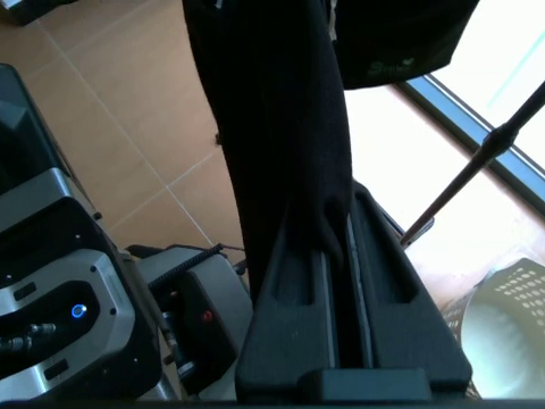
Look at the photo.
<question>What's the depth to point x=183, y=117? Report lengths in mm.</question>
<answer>It's about 1397 millimetres away.</answer>
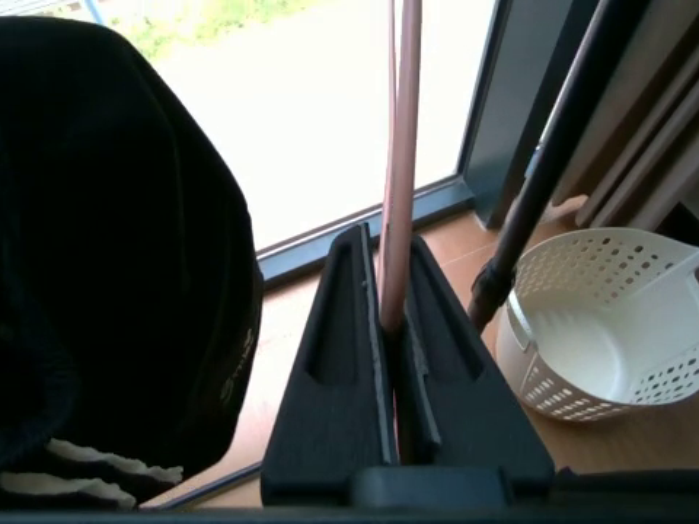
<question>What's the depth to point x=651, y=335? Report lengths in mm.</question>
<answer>It's about 1071 millimetres away.</answer>
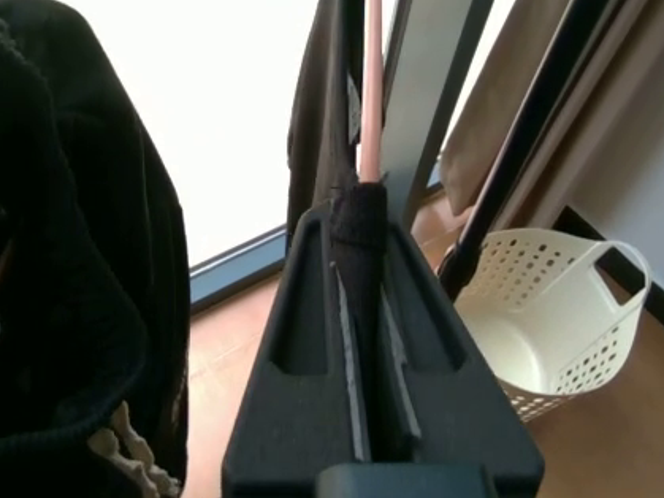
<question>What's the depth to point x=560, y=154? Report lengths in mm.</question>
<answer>It's about 1272 millimetres away.</answer>
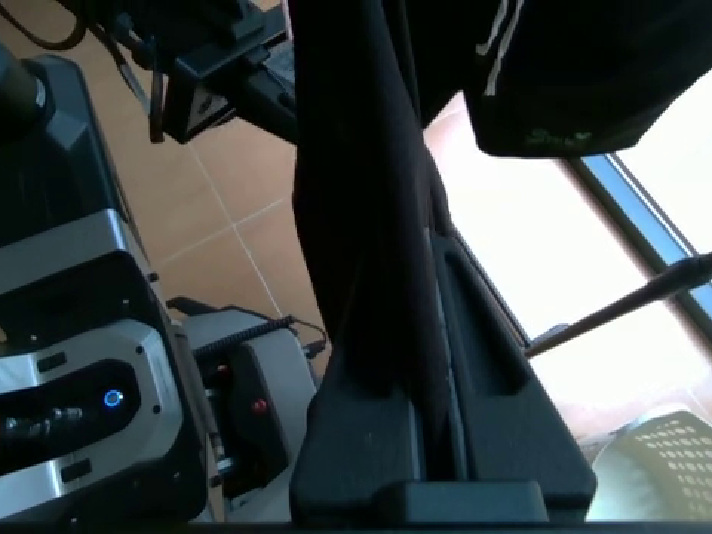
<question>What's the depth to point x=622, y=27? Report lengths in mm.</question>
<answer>It's about 466 millimetres away.</answer>
